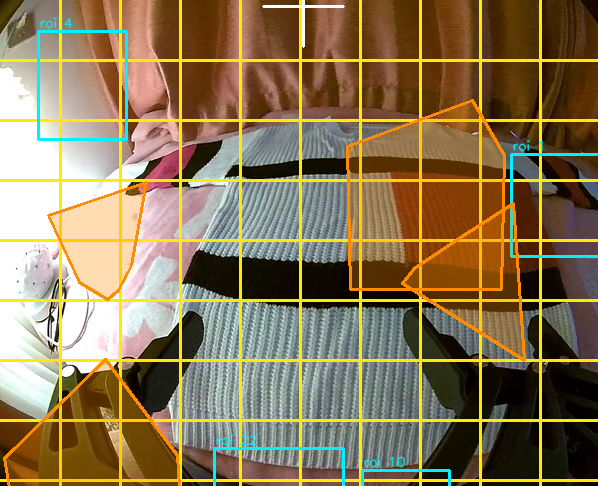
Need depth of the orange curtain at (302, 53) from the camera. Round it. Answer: Approx. 0.38 m
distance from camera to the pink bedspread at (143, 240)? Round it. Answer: Approx. 0.31 m
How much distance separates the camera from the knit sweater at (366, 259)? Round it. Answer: Approx. 0.23 m
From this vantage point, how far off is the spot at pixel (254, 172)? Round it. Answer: Approx. 0.36 m
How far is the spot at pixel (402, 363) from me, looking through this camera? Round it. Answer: Approx. 0.16 m
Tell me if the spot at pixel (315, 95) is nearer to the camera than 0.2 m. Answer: No
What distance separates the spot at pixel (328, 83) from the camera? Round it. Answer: Approx. 0.44 m
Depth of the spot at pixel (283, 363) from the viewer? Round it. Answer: Approx. 0.18 m
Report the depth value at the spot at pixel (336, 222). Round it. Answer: Approx. 0.26 m
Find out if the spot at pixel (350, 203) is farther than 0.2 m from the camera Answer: Yes
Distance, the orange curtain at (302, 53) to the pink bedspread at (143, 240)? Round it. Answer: Approx. 0.44 m
